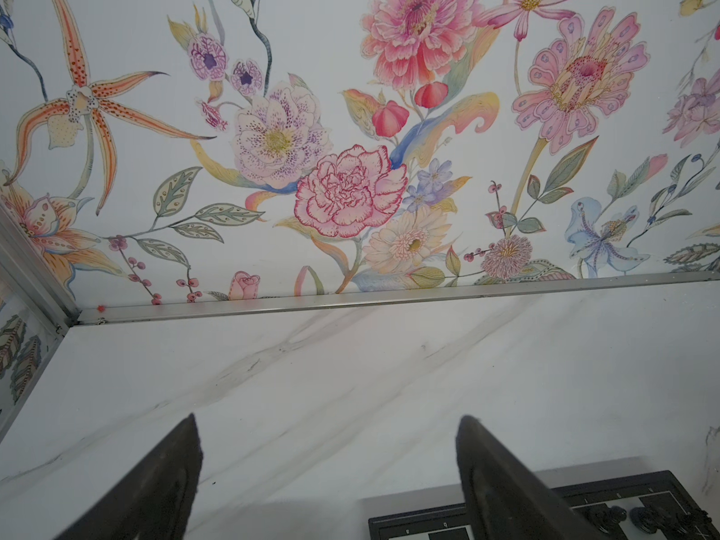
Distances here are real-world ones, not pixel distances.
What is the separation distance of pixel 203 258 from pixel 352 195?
23.9 centimetres

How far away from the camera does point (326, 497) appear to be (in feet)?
1.008

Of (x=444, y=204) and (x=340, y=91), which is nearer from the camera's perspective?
(x=340, y=91)

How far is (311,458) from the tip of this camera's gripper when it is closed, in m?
0.277

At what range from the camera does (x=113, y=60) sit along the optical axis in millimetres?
269

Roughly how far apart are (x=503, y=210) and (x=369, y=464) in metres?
0.389

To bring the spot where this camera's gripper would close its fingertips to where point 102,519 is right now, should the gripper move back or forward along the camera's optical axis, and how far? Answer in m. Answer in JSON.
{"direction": "back", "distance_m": 0.039}

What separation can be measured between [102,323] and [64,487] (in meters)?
0.223

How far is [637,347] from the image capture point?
0.489 meters

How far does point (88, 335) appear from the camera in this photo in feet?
1.292

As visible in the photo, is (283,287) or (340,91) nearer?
(340,91)

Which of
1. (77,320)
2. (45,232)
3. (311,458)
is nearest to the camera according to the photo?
(311,458)

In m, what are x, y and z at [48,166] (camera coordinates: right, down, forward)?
(-0.360, -0.111, 0.311)

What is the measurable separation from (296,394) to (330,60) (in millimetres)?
363

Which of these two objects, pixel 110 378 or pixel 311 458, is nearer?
pixel 311 458

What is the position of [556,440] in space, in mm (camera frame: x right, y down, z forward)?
(223, 182, 378)

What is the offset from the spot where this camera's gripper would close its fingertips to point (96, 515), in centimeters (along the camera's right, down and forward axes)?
(-4.2, -0.3, -3.8)

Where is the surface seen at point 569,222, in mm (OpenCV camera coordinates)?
(345, -74, 544)

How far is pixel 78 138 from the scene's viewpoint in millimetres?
302

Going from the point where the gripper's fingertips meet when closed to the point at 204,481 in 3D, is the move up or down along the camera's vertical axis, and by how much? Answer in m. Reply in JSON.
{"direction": "down", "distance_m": 0.154}

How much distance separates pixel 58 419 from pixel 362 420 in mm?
353

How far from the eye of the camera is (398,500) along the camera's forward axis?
315mm

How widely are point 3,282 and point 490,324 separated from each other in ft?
2.226

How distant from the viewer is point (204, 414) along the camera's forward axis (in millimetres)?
346

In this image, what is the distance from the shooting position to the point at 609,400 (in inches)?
16.62

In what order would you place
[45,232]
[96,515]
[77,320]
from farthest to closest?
[77,320] → [45,232] → [96,515]

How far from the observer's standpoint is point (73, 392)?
0.340 m
